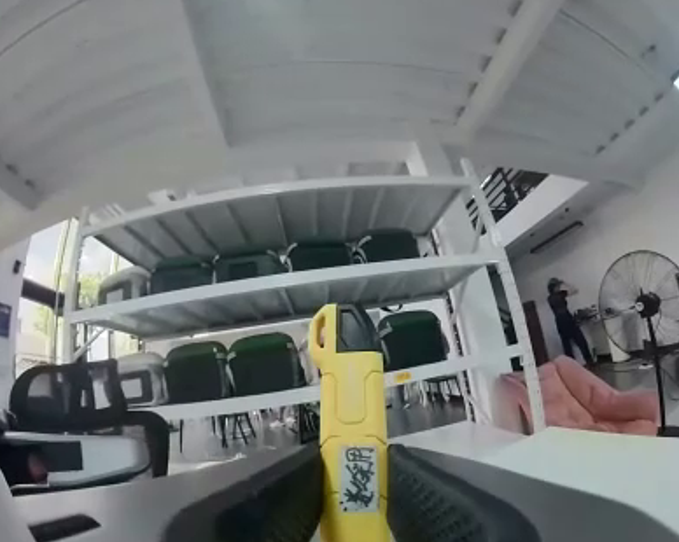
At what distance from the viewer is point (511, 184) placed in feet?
14.90

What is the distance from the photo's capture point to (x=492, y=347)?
57.99 inches

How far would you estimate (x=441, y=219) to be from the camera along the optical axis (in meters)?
1.79

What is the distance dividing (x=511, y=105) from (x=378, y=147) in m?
1.33

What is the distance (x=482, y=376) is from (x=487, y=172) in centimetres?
456.5

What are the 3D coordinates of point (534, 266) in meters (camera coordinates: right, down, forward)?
(4.050, -0.221, 4.795)

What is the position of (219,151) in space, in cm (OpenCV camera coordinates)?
(-92.1, -94.6, 194.6)

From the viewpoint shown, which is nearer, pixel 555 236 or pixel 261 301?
pixel 261 301

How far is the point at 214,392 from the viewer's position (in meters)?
1.01

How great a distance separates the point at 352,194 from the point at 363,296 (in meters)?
0.55

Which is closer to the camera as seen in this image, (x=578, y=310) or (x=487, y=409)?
(x=487, y=409)

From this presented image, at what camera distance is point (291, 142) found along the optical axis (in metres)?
2.04

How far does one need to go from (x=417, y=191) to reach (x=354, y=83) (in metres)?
1.12

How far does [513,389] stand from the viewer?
4.335 ft

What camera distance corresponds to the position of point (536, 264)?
15.549 ft

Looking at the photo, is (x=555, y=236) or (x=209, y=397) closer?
(x=209, y=397)

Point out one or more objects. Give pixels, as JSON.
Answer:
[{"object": "yellow utility knife", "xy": [354, 478]}]

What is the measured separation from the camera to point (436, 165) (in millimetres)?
1962
